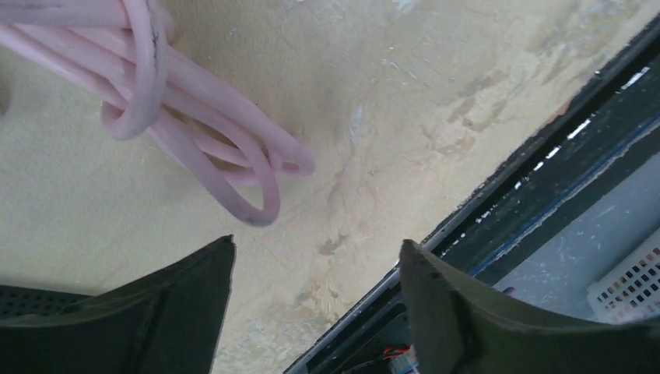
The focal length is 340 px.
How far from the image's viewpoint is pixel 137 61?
87mm

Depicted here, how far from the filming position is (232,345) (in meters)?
0.27

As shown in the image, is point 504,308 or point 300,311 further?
point 300,311

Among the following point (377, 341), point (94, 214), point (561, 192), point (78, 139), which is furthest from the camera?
point (377, 341)

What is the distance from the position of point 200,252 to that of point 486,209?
0.761 ft

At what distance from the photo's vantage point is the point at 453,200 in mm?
243

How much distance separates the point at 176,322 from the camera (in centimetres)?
8.1

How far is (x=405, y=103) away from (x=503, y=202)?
0.490 ft

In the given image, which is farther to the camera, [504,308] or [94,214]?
[94,214]

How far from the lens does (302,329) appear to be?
0.942 ft

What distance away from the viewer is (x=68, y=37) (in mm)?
84

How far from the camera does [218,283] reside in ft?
0.37

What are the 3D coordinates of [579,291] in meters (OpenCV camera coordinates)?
(0.332, 0.137, 0.450)

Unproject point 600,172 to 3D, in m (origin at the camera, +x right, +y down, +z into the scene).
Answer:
(0.227, -0.015, 0.283)

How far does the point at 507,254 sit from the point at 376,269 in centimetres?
14.5

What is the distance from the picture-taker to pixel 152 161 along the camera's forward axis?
0.15 metres

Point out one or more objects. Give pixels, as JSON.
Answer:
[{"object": "coiled pink cable", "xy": [194, 132]}]

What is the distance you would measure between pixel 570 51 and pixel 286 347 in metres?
0.31
